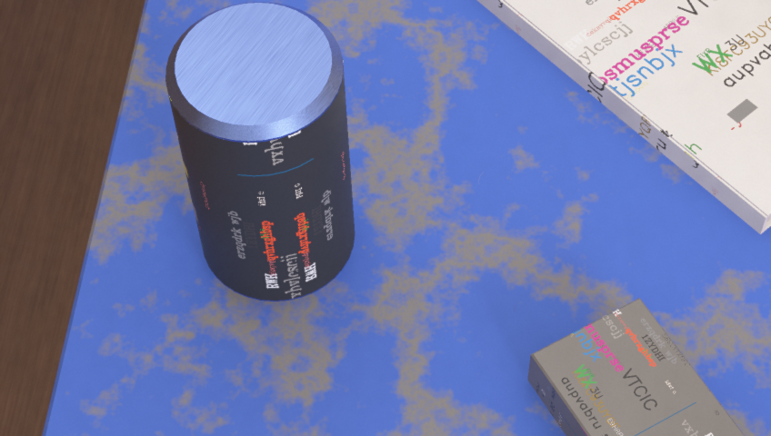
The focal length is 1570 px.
Note to self: check how much farther the spot at (44, 97) is from the camera than the spot at (408, 302). Give it in cm. Round it. Digits only.
73
The can at (265, 147) is how far from the camera, in cm? Round it. Digits only.
57
i need the depth for the spot at (295, 341)
Give it in cm. Round it. Digits only.
65
Tell me the distance from the camera to the spot at (83, 105). Give it in cm. Round it. Digits only.
152
how far away is the spot at (280, 13) from the camera in this shot
Give it in cm. Round it. Digits only.
59
Can you tell how far the spot at (496, 370) is from the camera, in cm? Round it. Digits only.
64
